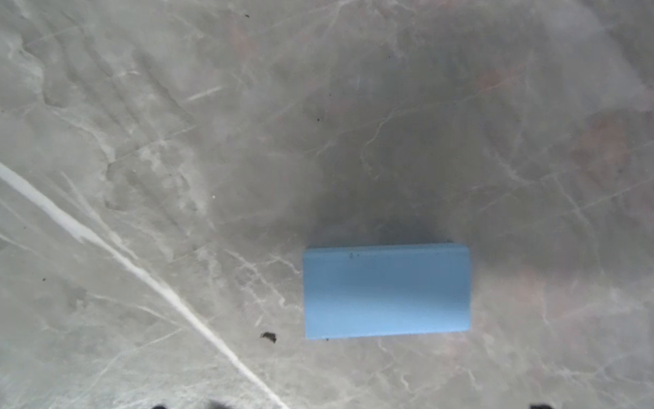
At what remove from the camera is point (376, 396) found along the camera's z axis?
0.143 m

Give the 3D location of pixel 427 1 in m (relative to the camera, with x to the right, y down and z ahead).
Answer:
(0.039, -0.073, 0.144)

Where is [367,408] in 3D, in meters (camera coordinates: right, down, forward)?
(0.017, 0.078, 0.143)

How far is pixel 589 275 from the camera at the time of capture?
147mm

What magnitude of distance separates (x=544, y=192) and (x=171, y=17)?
159 mm

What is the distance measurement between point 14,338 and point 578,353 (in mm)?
225

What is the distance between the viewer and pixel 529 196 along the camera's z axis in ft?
0.479

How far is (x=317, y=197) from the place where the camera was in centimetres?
14.2

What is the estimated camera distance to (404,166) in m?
0.143

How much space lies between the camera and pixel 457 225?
145 millimetres

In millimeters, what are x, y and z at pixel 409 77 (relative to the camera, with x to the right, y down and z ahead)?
(32, -46, 143)

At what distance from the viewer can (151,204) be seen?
139 mm

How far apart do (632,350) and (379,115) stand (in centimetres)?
14.1

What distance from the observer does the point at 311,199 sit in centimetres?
14.2

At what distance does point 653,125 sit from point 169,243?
0.200m

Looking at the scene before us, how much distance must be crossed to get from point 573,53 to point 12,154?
21.9cm

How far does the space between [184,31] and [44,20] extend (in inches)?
1.98

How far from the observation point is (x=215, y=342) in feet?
0.460
